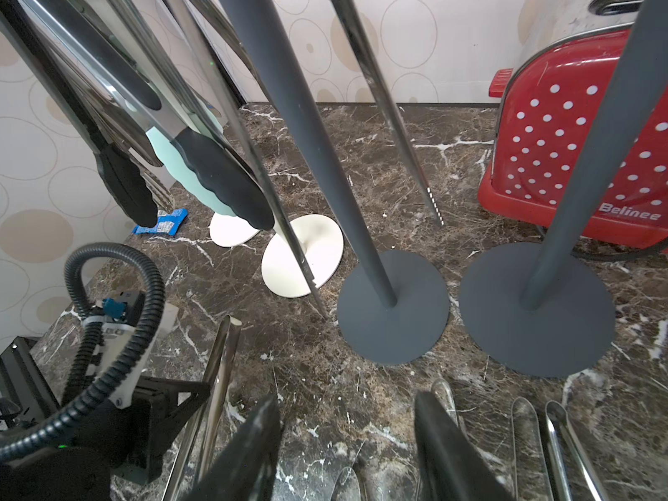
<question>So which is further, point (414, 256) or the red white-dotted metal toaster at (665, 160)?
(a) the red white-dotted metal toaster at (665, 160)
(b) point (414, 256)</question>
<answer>(b) point (414, 256)</answer>
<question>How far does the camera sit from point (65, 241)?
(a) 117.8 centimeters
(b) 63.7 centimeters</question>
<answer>(b) 63.7 centimeters</answer>
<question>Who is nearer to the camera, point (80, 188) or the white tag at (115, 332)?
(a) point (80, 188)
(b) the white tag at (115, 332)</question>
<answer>(b) the white tag at (115, 332)</answer>
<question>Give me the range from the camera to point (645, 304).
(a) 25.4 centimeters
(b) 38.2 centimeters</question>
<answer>(a) 25.4 centimeters</answer>
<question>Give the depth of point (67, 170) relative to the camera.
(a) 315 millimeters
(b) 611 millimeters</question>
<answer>(b) 611 millimeters</answer>
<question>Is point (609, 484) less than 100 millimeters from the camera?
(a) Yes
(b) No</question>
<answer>(b) No</answer>
